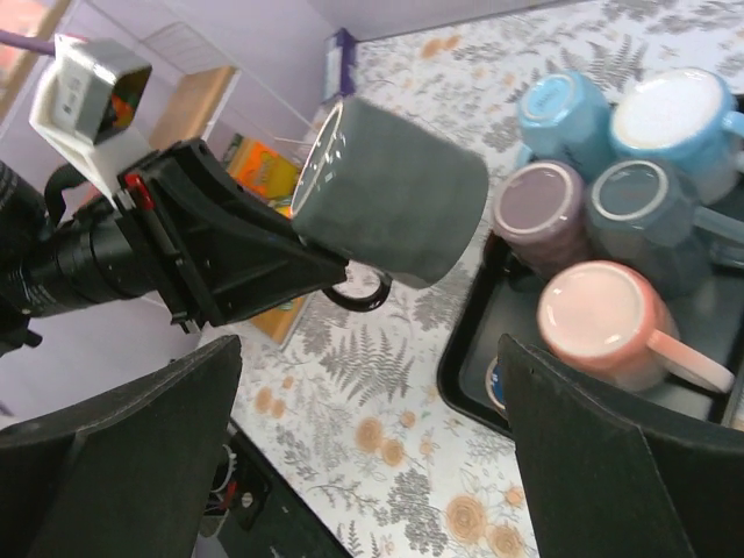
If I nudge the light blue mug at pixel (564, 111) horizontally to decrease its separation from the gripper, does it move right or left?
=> left
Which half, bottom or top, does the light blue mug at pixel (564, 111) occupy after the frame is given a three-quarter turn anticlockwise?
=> bottom
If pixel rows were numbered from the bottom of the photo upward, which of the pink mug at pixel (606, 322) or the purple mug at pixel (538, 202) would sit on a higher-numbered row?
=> the purple mug
